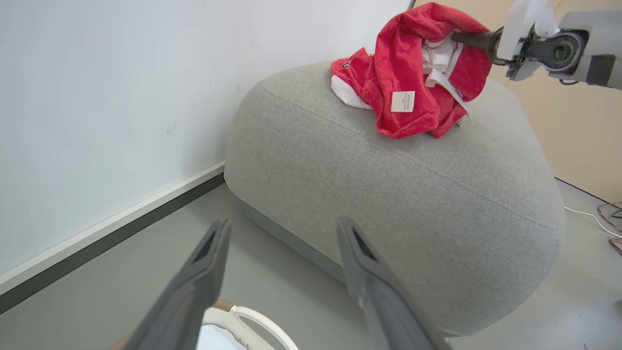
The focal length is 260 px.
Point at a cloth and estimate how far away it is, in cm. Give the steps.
Location: (419, 62)
Endpoints: (385, 26), (456, 122)
Size in the image = sqrt((456 - 385)**2 + (122 - 26)**2) = 119 px
Real size ~ 17.6 cm
Distance from the camera = focal length * real size / size in the image = 260 * 17.6 / 119 = 38.5 cm
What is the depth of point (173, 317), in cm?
6.5
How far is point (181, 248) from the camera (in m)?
0.57
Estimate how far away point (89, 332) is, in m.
0.41
